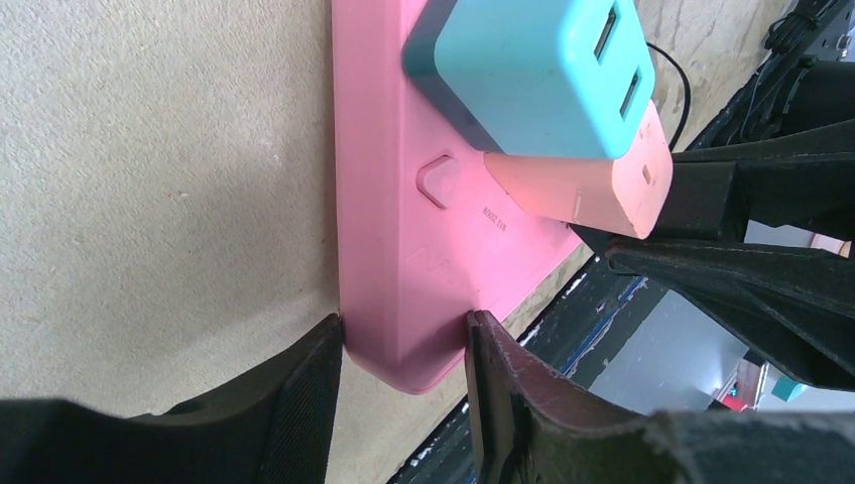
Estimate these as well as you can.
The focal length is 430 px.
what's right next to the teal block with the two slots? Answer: a peach-coloured block is right next to it.
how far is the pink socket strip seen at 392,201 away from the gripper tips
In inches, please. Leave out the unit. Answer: 1.9
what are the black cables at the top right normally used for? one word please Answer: wiring
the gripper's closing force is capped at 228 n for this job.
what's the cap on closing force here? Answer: the closing force is capped at 228 n.
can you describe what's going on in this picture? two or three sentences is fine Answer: a black gripper has its fingertips around one end of a long pink plastic object with rounded edges. a teal block and a peach block sit against it, and more black finger-like parts reach in from the right. the surface behind is beige and speckled, with cables and some clutter past its dark, worn edge.
